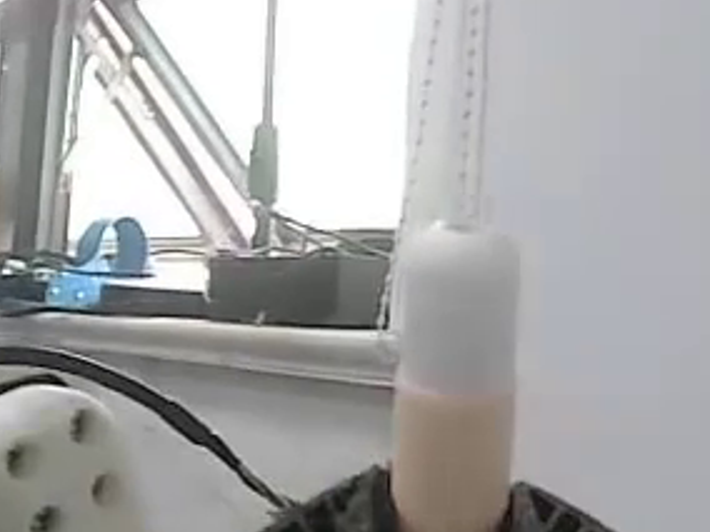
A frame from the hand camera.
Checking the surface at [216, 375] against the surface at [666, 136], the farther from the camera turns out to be the surface at [216, 375].
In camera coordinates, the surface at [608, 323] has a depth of 22.0 inches.
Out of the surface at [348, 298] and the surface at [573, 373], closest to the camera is the surface at [573, 373].
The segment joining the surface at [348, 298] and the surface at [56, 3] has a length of 43.2 inches.
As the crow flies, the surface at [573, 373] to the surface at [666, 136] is 5.1 inches.
